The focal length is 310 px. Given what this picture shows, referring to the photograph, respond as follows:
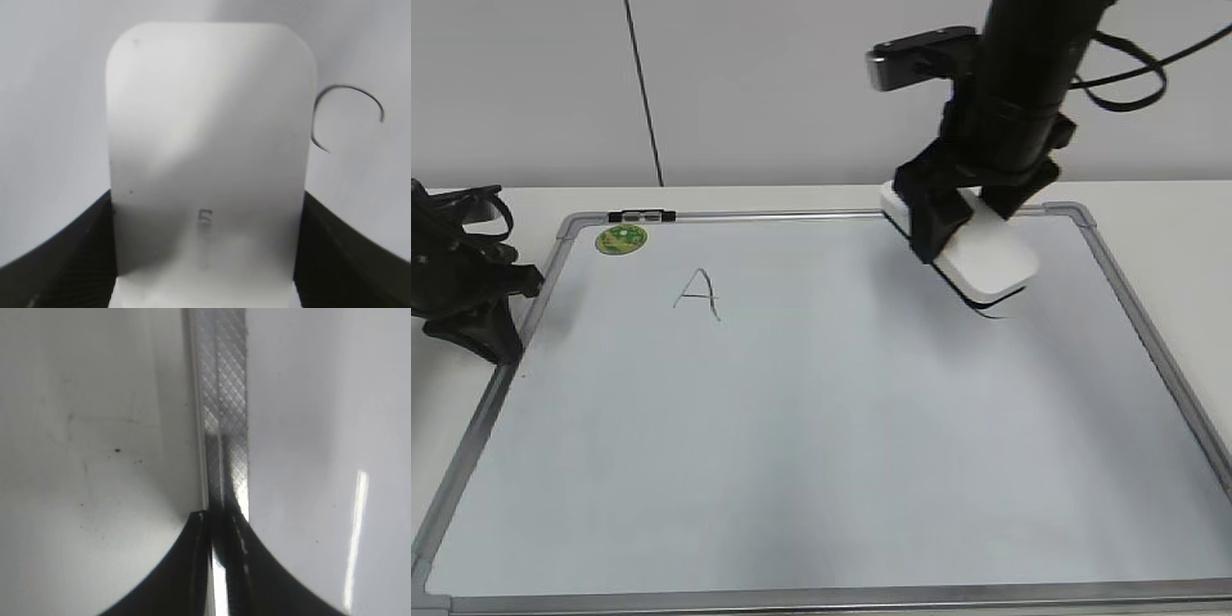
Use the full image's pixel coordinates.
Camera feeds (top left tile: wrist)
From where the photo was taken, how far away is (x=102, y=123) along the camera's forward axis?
0.852 ft

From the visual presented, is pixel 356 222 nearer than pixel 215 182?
No

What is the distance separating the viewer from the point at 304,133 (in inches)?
3.63

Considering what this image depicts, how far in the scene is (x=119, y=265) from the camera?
0.11 m

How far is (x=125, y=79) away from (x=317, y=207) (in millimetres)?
69

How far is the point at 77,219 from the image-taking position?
9.3 centimetres

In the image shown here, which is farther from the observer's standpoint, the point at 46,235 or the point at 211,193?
the point at 46,235

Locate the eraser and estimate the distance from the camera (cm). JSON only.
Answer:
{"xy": [206, 128], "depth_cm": 9.2}

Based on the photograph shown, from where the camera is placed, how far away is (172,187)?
0.10 metres

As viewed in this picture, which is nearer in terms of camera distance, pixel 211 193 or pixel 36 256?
pixel 36 256

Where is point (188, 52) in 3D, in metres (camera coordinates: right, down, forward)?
(-0.005, -0.025, 0.088)

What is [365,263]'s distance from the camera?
2.76 inches

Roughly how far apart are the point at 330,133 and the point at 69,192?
0.22 meters

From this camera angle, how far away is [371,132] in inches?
9.97

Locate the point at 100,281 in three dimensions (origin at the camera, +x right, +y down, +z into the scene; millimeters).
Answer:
(-31, 41, 93)

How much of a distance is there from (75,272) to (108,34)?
21.2 cm

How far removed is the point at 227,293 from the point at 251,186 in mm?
39

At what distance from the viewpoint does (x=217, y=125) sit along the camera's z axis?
0.302 feet
